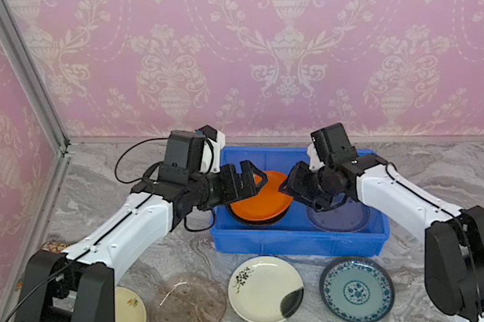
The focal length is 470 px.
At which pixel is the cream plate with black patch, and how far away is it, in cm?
(266, 290), 96.0 cm
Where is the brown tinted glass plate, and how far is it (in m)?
(187, 309), 0.943 m
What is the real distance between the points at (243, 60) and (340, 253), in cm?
48.8
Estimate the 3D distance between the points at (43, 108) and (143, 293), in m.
0.550
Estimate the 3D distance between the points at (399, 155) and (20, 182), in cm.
92.4
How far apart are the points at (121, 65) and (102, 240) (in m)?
0.660
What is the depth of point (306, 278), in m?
0.979
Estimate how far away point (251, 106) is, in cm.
119.4
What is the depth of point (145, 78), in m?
1.126
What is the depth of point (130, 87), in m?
1.147
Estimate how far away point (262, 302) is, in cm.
94.0
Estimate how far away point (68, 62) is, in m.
1.089
